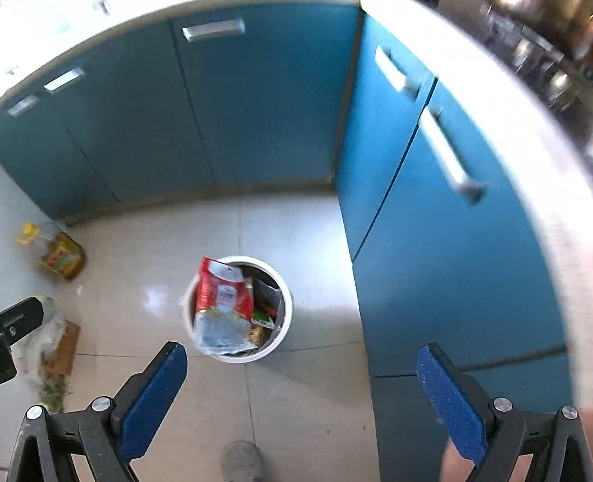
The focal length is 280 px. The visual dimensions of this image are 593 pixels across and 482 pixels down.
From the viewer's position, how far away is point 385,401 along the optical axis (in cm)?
54.8

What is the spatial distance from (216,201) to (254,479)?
96.0cm

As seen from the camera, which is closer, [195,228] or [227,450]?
[227,450]

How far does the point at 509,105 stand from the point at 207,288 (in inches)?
24.28

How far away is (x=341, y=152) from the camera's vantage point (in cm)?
82.2

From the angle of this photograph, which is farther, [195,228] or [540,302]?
[195,228]

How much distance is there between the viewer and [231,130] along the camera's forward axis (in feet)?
2.406

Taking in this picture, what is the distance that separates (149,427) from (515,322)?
10.97 inches

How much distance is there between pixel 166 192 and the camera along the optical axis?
0.934m

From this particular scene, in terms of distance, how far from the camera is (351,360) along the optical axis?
2.594 feet

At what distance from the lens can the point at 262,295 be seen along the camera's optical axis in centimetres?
70.7

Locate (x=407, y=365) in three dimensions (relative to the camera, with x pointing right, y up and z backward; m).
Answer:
(0.199, -0.220, -0.437)

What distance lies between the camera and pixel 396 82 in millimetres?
346

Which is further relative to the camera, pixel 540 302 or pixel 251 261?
pixel 251 261

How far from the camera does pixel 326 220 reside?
3.332 ft

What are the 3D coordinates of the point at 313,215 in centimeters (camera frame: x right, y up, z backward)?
(6.1, 9.3, -102.3)

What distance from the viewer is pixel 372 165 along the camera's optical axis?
56.7cm

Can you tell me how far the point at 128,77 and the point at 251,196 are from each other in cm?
64.6

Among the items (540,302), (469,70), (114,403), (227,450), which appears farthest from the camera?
(227,450)

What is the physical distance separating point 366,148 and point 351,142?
0.125 m

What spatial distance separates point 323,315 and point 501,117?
2.514ft

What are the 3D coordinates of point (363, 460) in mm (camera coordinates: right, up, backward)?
(203, -663, -637)

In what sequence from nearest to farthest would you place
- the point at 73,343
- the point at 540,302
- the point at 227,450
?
the point at 540,302 < the point at 227,450 < the point at 73,343
